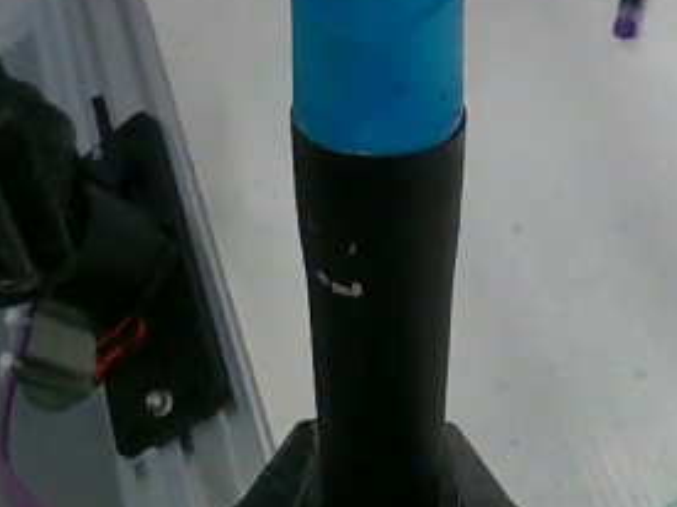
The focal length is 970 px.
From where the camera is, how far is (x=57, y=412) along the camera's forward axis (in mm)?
539

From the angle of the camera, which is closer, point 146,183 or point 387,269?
point 387,269

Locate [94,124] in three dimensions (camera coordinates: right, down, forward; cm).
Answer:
(-14.9, -7.9, 60.5)

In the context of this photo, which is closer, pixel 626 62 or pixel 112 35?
pixel 626 62

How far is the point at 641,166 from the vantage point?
38.6 centimetres

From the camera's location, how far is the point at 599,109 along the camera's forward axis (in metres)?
0.406

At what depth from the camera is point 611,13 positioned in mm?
419

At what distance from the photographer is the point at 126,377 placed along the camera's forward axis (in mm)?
503

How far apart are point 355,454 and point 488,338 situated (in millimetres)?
310

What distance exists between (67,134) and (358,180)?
1.280ft

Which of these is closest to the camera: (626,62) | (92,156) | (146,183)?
(626,62)

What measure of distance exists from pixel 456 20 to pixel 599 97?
347 mm

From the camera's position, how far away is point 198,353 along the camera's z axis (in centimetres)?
47.9

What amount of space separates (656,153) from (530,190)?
0.182 ft

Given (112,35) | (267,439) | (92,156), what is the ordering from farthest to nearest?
(112,35) → (92,156) → (267,439)

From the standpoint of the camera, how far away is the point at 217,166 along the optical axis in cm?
53.7

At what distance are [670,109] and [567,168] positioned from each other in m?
0.048

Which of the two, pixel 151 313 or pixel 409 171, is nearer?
pixel 409 171

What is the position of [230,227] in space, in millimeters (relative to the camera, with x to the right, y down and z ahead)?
(-57, -13, 515)

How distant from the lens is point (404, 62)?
0.078 m

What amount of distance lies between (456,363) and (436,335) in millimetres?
317

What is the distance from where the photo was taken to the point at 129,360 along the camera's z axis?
0.506 meters

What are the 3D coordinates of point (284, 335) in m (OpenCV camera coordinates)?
(-0.026, 0.040, 0.467)
